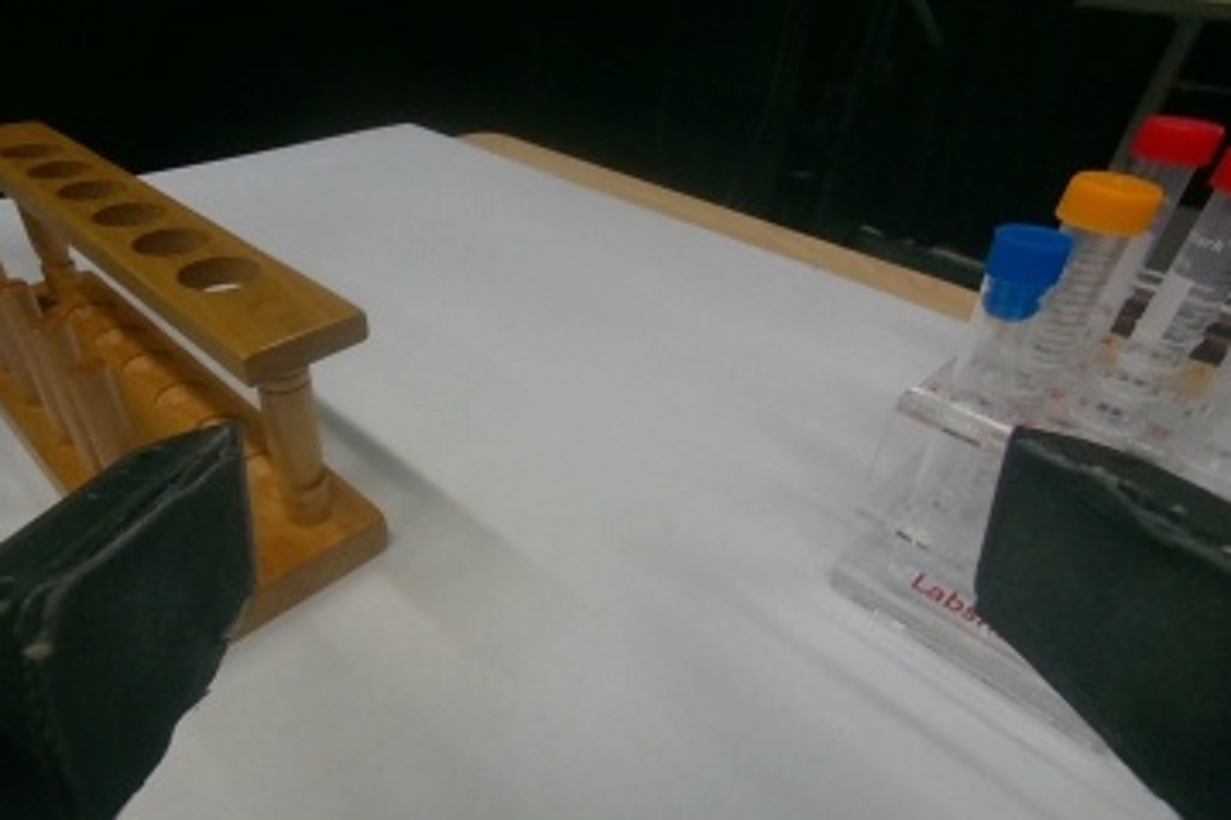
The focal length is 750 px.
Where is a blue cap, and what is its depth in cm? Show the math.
Position in the image: (1030, 248)
Opposite edges: (1008, 316), (1037, 228)
Span in pixels = sqrt((1037 - 1008)**2 + (316 - 228)**2) = 93 px
Real span ~ 2.1 cm
Depth = focal length * real span / span in pixels = 750 * 2.1 / 93 = 16.9 cm
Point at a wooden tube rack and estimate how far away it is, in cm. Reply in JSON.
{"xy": [101, 385], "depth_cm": 20.4}
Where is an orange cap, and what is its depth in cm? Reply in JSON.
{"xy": [1112, 200], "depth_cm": 19.3}
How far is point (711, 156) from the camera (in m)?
1.559
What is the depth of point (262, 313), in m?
0.190
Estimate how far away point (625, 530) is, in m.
0.255
